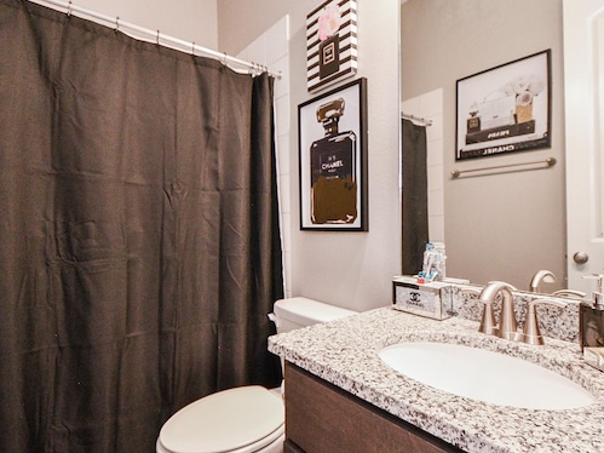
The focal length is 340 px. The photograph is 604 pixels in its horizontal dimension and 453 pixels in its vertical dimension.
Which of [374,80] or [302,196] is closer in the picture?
[374,80]

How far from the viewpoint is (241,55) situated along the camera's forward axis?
188 centimetres

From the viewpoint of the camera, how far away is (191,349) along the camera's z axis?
1.39m

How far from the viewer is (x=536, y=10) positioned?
80 centimetres

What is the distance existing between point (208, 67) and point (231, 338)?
116 cm

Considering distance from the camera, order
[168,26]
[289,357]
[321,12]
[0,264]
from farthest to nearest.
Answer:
[168,26] → [321,12] → [0,264] → [289,357]

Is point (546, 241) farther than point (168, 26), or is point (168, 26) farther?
point (168, 26)

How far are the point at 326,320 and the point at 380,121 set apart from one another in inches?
27.7

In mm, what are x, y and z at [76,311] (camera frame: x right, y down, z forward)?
(-771, 291, 1158)

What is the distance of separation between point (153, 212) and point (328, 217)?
0.68 meters

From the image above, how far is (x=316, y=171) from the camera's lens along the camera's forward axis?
1.37 meters

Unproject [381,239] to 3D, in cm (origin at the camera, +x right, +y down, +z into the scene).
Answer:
(27, 4, 115)

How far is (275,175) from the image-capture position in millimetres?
1604

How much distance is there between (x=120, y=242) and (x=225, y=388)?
757mm

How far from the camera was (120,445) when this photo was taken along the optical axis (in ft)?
4.04

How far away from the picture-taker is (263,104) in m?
1.53

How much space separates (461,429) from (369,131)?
94 centimetres

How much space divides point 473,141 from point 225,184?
963mm

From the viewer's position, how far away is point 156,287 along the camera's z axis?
1.31 metres

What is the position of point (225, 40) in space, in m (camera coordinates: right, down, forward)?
(-0.47, -1.14, 2.03)

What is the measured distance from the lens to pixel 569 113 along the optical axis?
749mm

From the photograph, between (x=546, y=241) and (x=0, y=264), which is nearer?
(x=546, y=241)

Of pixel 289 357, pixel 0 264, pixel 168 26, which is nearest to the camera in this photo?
pixel 289 357
